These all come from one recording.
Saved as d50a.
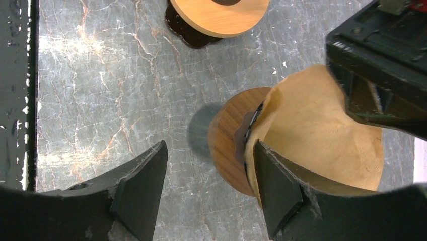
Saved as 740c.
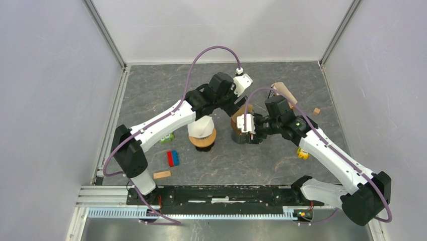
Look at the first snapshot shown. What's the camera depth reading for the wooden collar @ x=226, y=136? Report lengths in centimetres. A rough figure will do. approx. 18 cm
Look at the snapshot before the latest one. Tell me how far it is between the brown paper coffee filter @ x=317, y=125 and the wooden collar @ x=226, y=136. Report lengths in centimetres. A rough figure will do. approx. 7 cm
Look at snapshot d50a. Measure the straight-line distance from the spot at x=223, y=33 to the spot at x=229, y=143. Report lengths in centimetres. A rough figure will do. approx. 12 cm
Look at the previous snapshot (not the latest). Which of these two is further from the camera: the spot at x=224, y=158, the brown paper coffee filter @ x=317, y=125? the spot at x=224, y=158
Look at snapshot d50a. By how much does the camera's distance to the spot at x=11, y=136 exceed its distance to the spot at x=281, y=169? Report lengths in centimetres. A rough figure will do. approx. 16 cm
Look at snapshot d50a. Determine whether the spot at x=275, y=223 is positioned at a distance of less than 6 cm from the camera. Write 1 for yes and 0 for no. 0
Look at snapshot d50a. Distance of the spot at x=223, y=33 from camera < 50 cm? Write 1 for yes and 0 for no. 1
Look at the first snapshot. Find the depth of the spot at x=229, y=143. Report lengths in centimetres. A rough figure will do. approx. 18 cm
